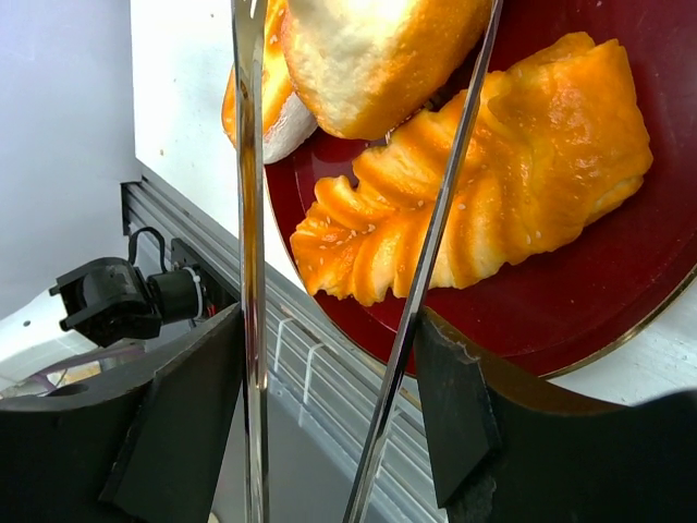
Question: Is the dark red plate @ <550, 311> down or up from the orange pastry @ <560, 153>, going by the image? Format: JSON
Answer: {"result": "down"}

Question: Which lateral side of the fingertips, as seen in the photo, is the dark red plate @ <550, 311> on? Format: JSON
Answer: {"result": "right"}

Question: Moving the gripper 0.87 in ahead, are its fingertips left short of the dark red plate @ <550, 311>? Format: JSON
Answer: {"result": true}

